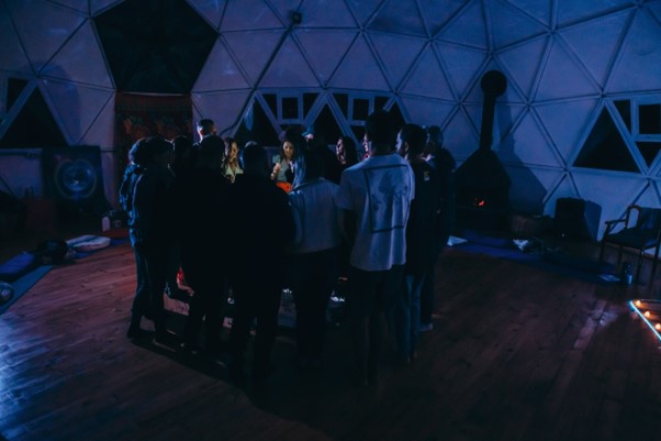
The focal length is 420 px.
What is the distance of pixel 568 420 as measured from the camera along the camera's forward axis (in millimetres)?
3049

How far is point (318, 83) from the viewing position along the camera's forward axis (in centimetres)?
1021

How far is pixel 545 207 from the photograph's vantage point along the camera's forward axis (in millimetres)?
9406

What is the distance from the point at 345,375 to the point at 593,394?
198 cm

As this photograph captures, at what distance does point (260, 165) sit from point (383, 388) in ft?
6.54

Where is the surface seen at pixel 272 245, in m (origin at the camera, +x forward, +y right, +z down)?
(3.10, -0.42, 0.18)

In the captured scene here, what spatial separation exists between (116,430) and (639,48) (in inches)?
372

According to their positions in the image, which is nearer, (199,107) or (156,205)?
(156,205)

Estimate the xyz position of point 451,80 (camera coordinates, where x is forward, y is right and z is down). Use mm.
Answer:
(10164, 2907, -3341)

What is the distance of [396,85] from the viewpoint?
401 inches

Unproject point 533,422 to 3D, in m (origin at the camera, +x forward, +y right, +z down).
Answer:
(3.02, 1.44, 1.44)

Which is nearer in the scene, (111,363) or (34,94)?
(111,363)

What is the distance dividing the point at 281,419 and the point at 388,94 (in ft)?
28.4

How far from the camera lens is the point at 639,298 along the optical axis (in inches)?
215

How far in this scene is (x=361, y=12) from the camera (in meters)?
9.65

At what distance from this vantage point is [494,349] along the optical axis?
407 centimetres

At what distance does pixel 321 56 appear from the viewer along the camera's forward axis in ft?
33.0

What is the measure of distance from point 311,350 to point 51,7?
865 centimetres

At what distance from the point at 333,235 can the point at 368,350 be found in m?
0.99

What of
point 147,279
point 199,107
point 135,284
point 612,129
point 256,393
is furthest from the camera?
point 199,107

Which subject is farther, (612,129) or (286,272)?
(612,129)

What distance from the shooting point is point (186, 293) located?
4738mm

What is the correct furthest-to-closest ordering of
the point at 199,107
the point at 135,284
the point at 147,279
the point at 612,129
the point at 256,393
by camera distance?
the point at 199,107 → the point at 612,129 → the point at 135,284 → the point at 147,279 → the point at 256,393
